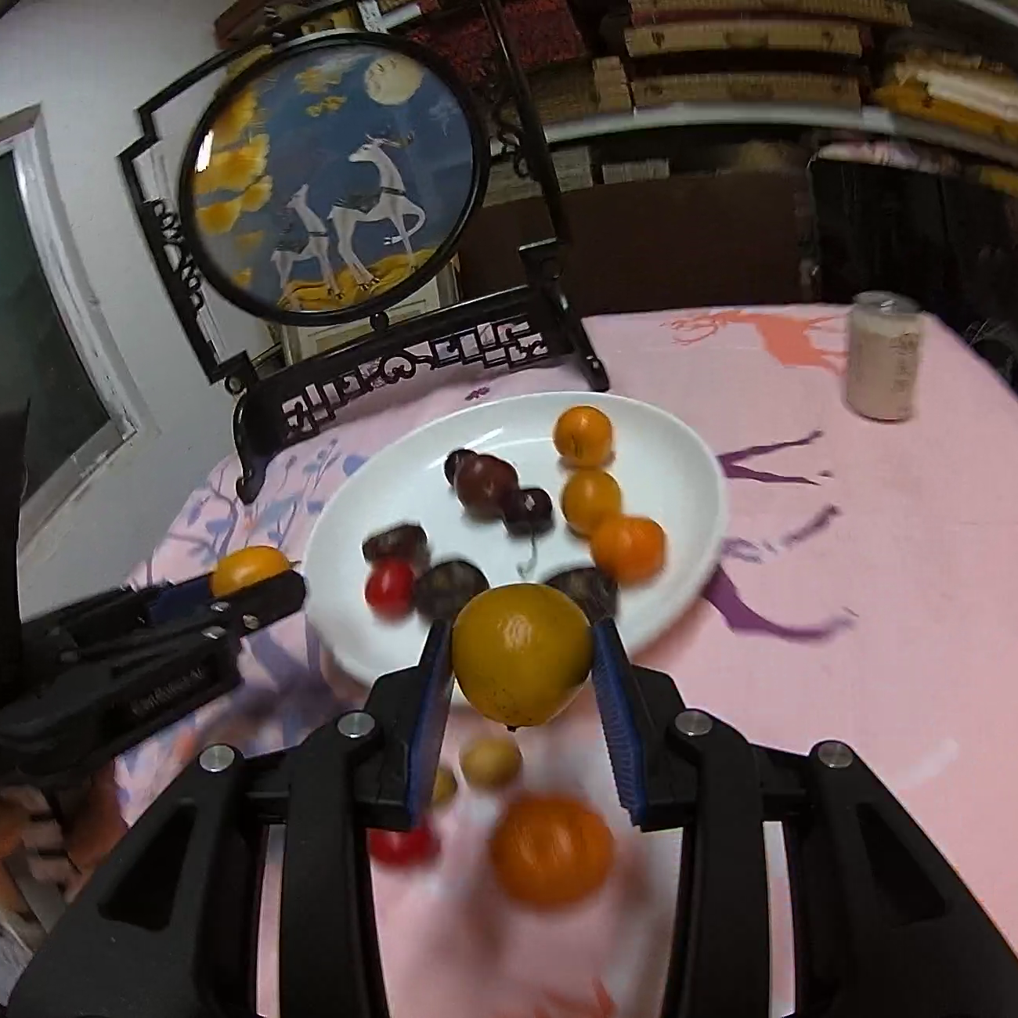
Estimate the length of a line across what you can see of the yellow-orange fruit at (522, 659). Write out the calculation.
Actual size: about 3.6 cm
Endpoints: (522, 583), (522, 727)
Size in the image = 727 - 583 = 144 px
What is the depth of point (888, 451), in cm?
27.1
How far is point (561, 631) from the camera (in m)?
0.112
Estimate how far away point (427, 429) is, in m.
0.370
